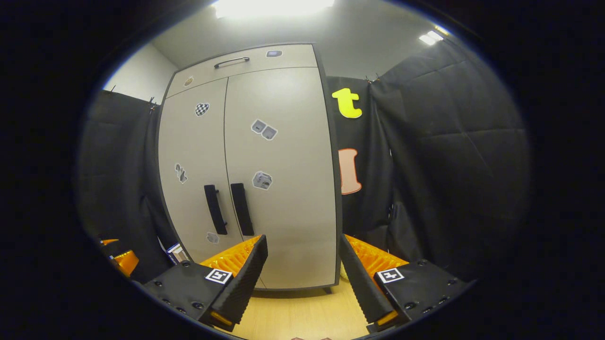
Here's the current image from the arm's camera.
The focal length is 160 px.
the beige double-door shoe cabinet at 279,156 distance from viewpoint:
12.7 inches
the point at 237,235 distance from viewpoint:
13.3 inches
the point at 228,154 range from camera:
12.5 inches
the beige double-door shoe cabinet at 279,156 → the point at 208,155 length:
6.9 inches
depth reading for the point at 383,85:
26.6 inches
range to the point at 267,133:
12.5 inches
